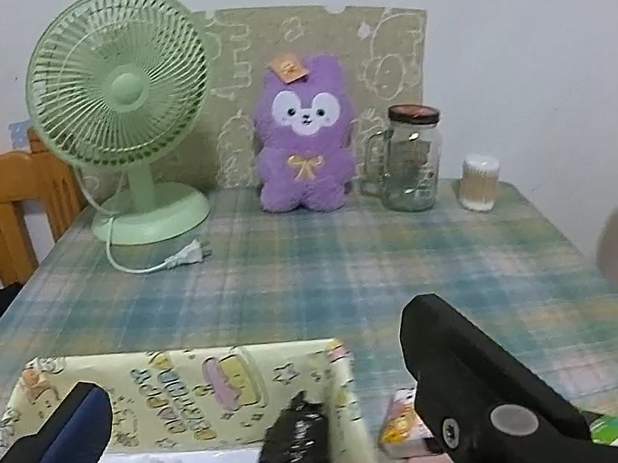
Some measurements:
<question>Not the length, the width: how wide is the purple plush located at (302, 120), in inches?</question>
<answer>5.0</answer>
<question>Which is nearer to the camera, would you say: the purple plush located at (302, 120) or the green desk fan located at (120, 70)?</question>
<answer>green desk fan</answer>
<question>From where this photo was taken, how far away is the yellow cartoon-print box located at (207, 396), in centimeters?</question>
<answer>26.6</answer>
